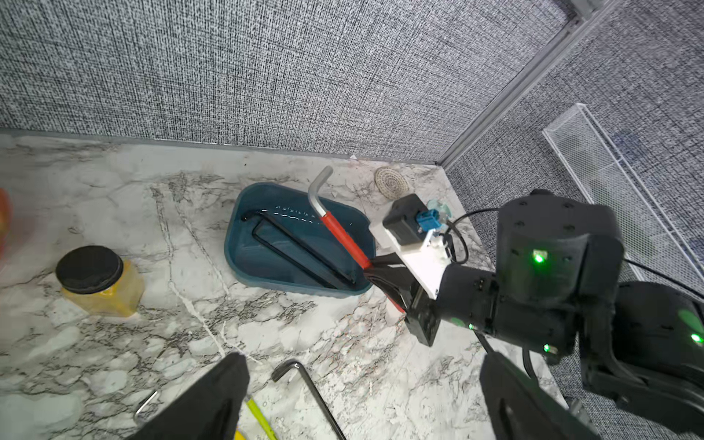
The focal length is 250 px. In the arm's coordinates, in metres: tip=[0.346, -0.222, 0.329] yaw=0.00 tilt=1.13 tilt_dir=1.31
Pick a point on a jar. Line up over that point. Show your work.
Jar: at (101, 281)
Spot straight below the gripper: (247, 391)
Error right in the image ≈ -0.162 m
Error up in the image ≈ 0.077 m
Image right, in the arm's axes = (cos(yaw), sin(yaw)) = (cos(0.00), sin(0.00)) = (1.000, 0.000)
Image up, in the arm's axes = (-sin(yaw), cos(yaw)) = (0.000, 1.000)
Move = error right · image right + error up · image up = -0.162 · (1.000, 0.000) + 0.077 · (0.000, 1.000) = (-0.162, 0.077) m
Goal = tip + move = (0.346, -0.222) + (-0.162, 0.077) = (0.184, -0.145) m
Distance to move = √((-0.162)² + 0.077²) = 0.179 m
Lined up before the move (within 0.02 m)? 0.179 ≥ 0.02, so no
